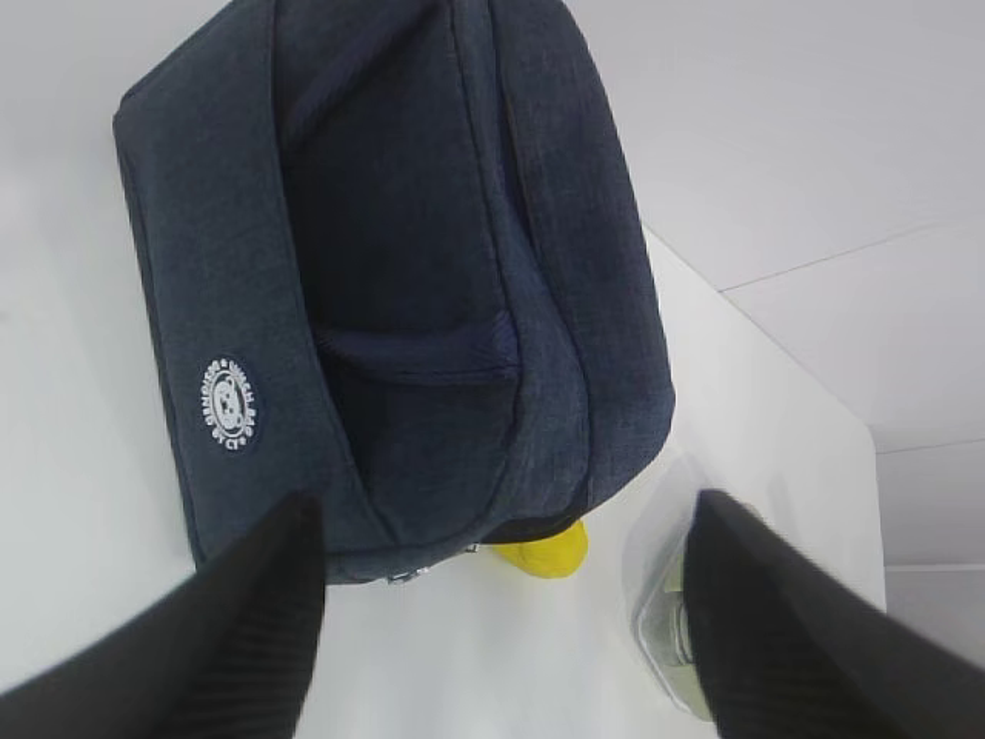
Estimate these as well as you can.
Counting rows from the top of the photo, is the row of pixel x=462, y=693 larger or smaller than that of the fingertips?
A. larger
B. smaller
A.

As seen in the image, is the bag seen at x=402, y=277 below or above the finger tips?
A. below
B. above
B.

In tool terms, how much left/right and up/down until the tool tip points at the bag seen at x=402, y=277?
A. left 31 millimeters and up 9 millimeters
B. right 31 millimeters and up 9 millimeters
A.

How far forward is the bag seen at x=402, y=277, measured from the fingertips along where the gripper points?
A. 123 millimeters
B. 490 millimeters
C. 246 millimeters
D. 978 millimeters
A.

